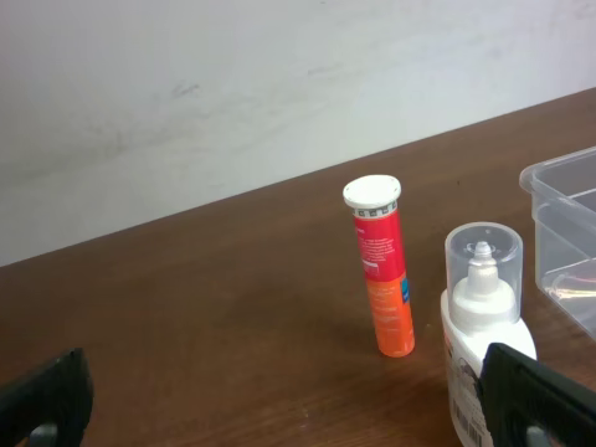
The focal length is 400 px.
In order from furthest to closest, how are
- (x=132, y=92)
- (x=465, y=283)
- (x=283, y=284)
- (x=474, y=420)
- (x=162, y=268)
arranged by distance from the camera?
(x=132, y=92), (x=162, y=268), (x=283, y=284), (x=474, y=420), (x=465, y=283)

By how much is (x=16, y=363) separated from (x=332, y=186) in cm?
42.7

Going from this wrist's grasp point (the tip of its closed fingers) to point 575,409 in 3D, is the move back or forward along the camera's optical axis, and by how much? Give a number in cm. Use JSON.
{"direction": "back", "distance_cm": 2.9}

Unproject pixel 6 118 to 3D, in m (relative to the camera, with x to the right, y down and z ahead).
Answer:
(-0.388, -0.140, 0.523)

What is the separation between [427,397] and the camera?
26.9 cm

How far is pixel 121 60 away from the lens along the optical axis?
51.9cm

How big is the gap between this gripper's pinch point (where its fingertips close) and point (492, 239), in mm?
117

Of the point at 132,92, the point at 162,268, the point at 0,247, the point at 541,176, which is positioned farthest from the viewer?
the point at 0,247

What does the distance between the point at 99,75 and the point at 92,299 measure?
11.45 inches

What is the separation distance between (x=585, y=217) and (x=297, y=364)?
0.726ft

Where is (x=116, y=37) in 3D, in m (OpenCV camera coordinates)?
(-0.232, -0.237, 0.506)

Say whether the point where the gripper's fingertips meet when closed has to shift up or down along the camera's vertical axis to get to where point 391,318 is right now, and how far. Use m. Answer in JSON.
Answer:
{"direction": "down", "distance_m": 0.033}

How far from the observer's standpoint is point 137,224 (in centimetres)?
62.4

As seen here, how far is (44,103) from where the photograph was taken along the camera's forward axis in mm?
523

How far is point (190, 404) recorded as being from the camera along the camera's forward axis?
0.31m

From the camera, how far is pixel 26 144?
0.54 metres

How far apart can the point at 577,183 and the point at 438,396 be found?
17.4 centimetres

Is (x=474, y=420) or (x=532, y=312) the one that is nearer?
(x=474, y=420)

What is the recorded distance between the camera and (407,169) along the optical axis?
0.57 m

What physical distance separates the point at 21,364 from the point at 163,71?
0.39m

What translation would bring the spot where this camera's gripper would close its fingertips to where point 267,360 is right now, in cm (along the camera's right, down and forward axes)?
(-2.2, 7.9, 23.6)

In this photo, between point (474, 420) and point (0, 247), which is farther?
point (0, 247)

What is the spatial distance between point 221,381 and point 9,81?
1.559ft

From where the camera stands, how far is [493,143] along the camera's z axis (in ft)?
1.87

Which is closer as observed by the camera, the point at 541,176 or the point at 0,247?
the point at 541,176

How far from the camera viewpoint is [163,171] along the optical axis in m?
0.59

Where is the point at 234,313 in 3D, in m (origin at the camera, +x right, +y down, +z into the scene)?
(-0.063, 0.088, 0.392)
